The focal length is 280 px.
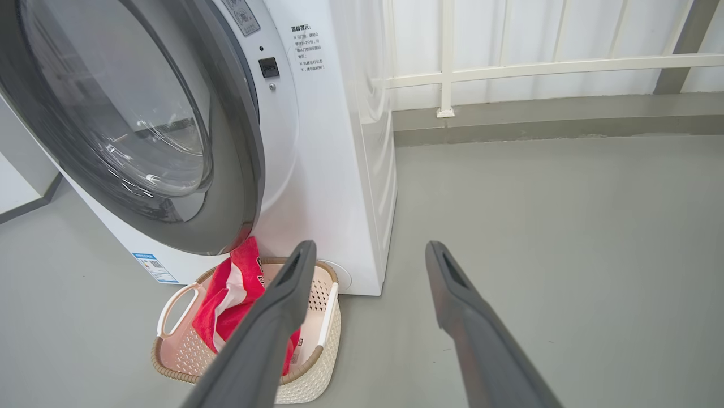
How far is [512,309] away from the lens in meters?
0.52

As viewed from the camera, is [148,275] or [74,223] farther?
[74,223]

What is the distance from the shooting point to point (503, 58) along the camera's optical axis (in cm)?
106.3

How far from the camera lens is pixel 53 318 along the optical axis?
699mm

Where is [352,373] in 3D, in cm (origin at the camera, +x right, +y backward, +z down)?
(-1.3, -47.5, 29.5)

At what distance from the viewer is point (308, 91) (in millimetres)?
343

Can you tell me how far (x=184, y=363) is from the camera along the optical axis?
1.494 ft

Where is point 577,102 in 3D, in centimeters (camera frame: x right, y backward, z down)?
(88.8, -111.0, -40.7)

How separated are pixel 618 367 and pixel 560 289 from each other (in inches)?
5.94

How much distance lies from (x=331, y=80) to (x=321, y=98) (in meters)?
0.03

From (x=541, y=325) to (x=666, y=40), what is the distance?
120.9 centimetres

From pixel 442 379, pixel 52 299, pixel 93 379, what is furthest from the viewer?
pixel 52 299

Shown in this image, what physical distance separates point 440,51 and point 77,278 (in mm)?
1469

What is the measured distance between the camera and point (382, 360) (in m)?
0.48

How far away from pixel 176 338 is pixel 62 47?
0.48 meters

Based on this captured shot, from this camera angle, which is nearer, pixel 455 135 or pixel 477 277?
pixel 477 277

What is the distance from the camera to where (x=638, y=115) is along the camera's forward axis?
941 millimetres

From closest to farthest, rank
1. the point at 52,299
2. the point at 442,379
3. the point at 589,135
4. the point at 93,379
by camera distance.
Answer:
1. the point at 442,379
2. the point at 93,379
3. the point at 52,299
4. the point at 589,135

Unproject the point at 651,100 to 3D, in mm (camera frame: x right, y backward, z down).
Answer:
(1132, -1023, -397)

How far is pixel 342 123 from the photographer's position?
1.179ft

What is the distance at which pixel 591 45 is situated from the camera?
994 millimetres

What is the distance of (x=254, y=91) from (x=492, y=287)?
56.0cm

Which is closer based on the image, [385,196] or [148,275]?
[385,196]
